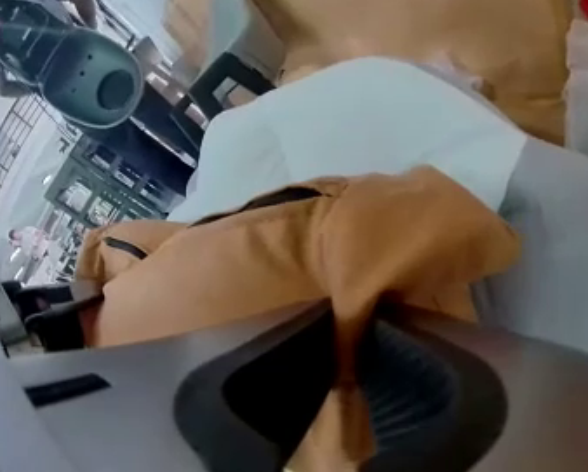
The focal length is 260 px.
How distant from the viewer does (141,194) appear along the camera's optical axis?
1.971 meters

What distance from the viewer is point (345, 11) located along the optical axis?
0.420m

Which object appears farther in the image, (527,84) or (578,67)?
(527,84)

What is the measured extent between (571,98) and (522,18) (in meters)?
0.184

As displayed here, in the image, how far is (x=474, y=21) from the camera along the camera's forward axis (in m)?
0.265

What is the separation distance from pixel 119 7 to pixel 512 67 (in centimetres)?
260.0

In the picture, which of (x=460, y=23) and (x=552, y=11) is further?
(x=460, y=23)

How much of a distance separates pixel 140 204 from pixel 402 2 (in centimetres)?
213.0

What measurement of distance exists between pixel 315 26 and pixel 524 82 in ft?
1.635

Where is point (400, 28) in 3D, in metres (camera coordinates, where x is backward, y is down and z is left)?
(-0.375, -0.394, -0.197)

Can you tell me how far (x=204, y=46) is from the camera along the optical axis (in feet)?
3.250

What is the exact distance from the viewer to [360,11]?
1.299 ft

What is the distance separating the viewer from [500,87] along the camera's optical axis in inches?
13.35

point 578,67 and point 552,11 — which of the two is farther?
point 552,11

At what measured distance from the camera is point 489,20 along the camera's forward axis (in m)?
0.244

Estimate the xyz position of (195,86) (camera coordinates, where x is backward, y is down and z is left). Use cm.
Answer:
(-42.0, -25.8, 18.7)

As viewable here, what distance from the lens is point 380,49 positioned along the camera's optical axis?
458 millimetres

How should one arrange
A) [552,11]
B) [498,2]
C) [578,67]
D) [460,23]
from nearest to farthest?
[578,67] < [552,11] < [498,2] < [460,23]

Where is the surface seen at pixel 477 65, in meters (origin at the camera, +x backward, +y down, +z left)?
(-0.332, -0.297, -0.327)

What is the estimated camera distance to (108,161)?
6.064ft

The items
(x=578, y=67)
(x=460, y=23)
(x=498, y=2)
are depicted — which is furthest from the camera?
(x=460, y=23)

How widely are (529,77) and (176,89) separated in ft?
5.694

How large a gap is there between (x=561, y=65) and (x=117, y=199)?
240.9 cm
